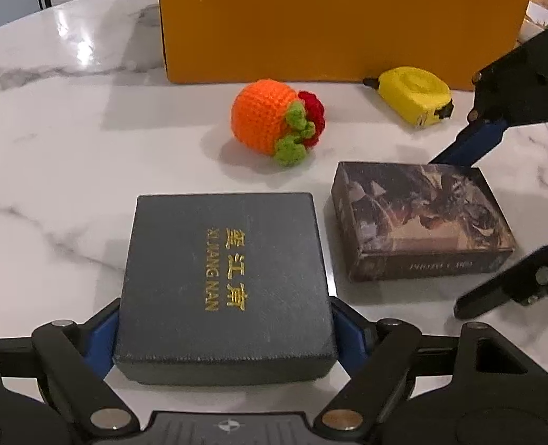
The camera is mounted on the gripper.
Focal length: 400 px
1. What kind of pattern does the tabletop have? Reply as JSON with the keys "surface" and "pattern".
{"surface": "tabletop", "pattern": "white marble with grey veins"}
2. What is the depth value of pixel 237,201? Tell me briefly.
I'd say 15.5 cm.
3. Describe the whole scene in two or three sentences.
A robot gripper is reaching around a dark square box with gold lettering on a white marble-look surface. Nearby are a smaller box with dark printed artwork, an orange crocheted item with green and red parts, and a small yellow and black object. A large orange object stands at the back.
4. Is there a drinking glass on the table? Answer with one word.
No
